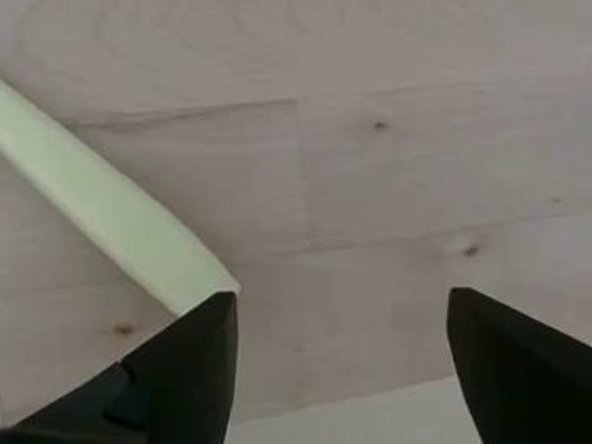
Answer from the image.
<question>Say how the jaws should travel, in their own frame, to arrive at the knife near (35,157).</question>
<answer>Left 3.0in; up 0.8in; forward 1.5in</answer>
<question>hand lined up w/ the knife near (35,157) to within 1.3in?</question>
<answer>No</answer>
